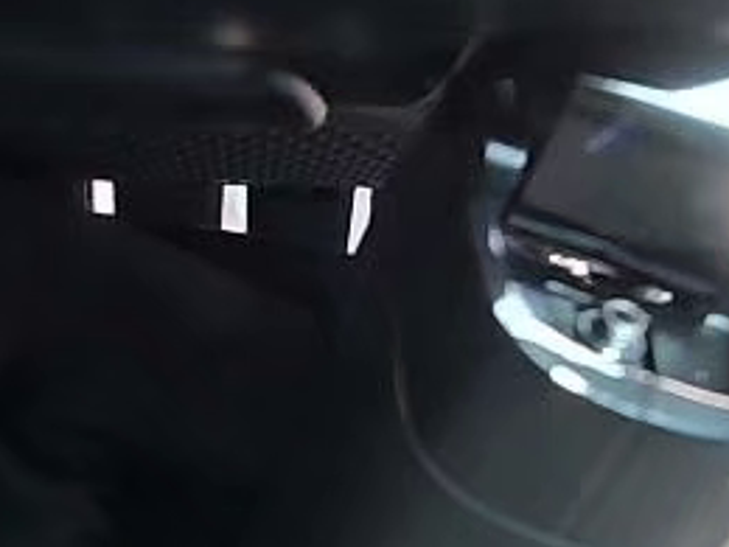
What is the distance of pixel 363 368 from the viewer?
0.207 feet

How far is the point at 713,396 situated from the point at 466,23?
28 mm

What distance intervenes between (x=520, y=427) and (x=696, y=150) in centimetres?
2.2

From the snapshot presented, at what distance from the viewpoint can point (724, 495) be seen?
0.06 m

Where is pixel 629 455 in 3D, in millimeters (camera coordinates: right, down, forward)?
(17, 12, 55)

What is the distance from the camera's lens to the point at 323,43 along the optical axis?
2.27 inches

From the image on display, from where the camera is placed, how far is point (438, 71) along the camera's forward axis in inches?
2.41

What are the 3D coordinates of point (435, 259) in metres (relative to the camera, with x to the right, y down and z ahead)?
(0.005, -0.001, 0.059)

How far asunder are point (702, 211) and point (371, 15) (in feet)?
0.09

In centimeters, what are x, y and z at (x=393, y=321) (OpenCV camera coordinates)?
(0.2, 0.4, 6.1)

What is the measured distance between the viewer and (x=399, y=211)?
0.06 meters

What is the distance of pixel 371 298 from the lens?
0.06 meters

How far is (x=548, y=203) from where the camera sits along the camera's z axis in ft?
0.20

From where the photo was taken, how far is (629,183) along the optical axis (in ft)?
0.20

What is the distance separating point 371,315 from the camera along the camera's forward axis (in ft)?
0.21
